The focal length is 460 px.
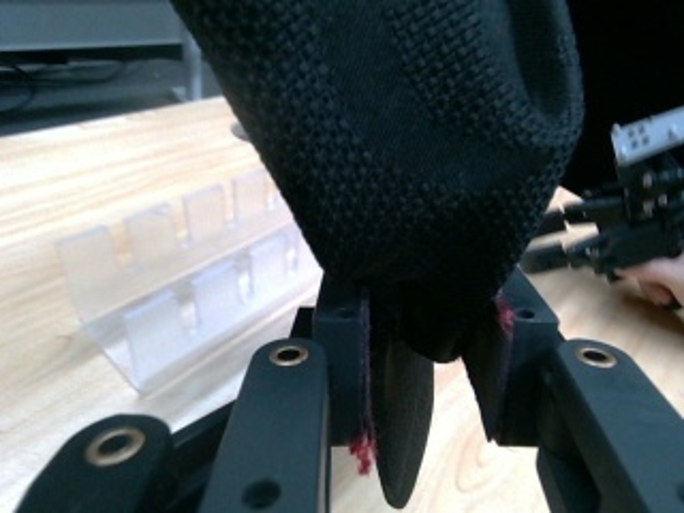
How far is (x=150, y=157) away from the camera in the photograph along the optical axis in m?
0.440

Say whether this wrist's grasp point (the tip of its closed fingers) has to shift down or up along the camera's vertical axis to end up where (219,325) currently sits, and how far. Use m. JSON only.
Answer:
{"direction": "down", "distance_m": 0.037}

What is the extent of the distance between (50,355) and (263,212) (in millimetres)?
173

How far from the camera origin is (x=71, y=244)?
0.862ft

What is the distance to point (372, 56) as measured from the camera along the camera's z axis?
0.205ft

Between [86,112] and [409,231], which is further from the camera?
[86,112]

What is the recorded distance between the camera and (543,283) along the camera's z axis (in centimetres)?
40.3

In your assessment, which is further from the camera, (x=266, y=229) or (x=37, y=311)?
(x=266, y=229)

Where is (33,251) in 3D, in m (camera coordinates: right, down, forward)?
(-0.214, -0.004, 0.332)

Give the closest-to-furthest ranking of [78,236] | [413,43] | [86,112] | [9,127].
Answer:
[413,43], [78,236], [9,127], [86,112]

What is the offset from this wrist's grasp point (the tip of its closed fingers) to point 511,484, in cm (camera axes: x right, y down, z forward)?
(8.3, 12.7, 15.0)

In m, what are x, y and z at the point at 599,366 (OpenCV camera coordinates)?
(0.038, 0.016, 0.066)

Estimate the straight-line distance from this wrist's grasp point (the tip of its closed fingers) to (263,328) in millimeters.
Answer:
221

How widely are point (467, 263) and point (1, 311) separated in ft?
1.037

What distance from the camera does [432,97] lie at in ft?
0.210

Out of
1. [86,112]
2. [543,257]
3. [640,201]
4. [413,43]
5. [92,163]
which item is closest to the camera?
[413,43]

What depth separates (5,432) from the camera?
0.242 m

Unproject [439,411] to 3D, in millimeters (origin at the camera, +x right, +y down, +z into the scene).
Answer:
(62, 99, 289)

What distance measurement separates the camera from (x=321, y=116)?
6.3cm

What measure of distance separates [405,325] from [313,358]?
26mm

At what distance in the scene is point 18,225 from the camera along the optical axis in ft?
1.138

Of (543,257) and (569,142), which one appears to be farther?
(543,257)

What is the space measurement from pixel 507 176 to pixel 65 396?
0.906ft

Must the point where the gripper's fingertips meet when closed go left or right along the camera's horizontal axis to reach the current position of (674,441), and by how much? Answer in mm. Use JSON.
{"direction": "right", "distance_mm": 22}

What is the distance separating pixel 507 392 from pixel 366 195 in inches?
1.64

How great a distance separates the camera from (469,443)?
276 millimetres

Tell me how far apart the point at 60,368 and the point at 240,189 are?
0.159 meters
